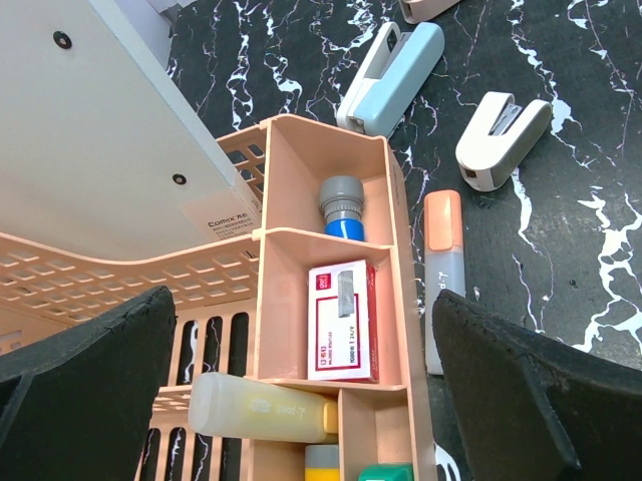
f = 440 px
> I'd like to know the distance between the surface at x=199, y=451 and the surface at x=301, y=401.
5.5 inches
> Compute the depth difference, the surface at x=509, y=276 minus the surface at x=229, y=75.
-8.4 inches
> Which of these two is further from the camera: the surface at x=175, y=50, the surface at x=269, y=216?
The surface at x=175, y=50
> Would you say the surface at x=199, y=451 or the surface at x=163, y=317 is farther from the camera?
The surface at x=199, y=451
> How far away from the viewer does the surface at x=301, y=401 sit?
7.9 inches
